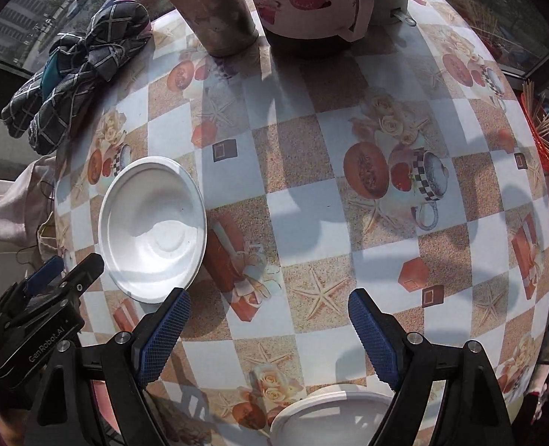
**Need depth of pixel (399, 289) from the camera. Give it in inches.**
7.0

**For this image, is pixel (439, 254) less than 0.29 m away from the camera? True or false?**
true

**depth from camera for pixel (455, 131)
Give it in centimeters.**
16.8

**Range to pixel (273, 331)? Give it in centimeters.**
19.8

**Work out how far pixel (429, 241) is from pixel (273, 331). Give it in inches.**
6.5

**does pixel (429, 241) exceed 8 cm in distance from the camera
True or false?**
true

